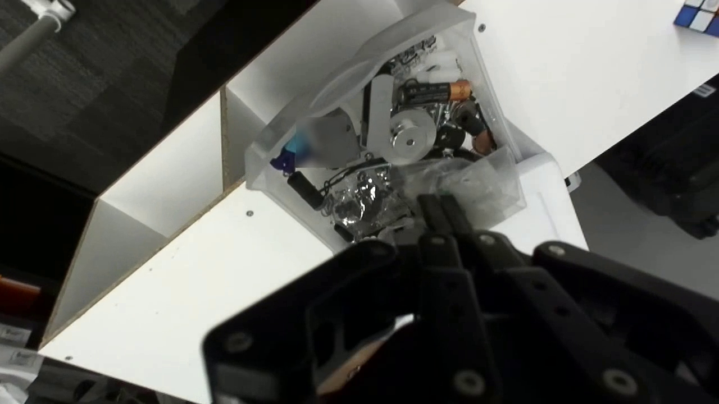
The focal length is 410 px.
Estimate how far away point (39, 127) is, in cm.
108.8
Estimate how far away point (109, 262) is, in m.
0.633
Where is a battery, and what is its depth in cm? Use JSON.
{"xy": [429, 92], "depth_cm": 27.4}
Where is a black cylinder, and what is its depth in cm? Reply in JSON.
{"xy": [305, 189], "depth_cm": 30.0}
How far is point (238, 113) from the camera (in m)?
0.622
